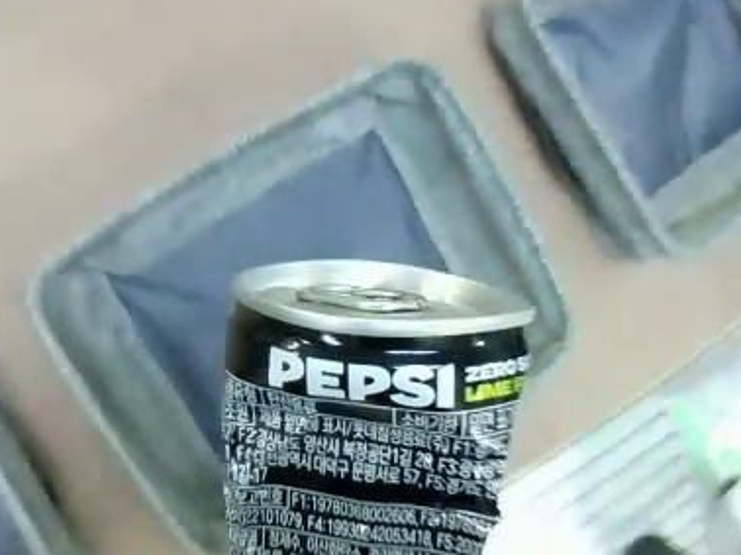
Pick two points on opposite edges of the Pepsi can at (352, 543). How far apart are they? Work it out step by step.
Actual size ≈ 4.1 cm
Edges: (227, 534), (481, 553)
Size in the image = √((481 − 227)² + (553 − 534)²) = 255 px
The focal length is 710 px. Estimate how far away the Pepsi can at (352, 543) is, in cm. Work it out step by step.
Distance = focal length × actual size ÷ size in the image = 710 × 4.1 ÷ 255 = 11.4 cm
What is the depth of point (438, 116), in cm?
42.9
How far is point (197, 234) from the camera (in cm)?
46.2
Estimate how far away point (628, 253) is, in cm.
48.3
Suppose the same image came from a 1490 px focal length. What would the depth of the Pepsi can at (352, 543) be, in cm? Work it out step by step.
Distance = focal length × actual size ÷ size in the image = 1490 × 4.1 ÷ 255 = 24.0 cm
